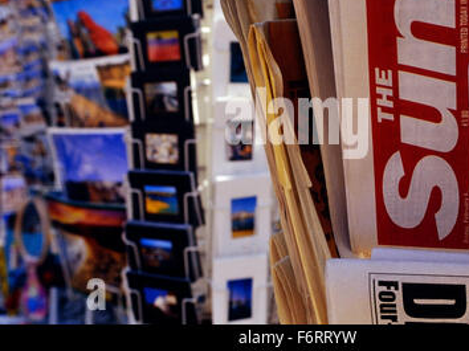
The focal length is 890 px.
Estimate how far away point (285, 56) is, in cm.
63.7
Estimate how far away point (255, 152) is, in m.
1.24
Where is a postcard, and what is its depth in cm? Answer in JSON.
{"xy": [90, 163], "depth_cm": 144.8}
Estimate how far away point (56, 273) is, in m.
1.58
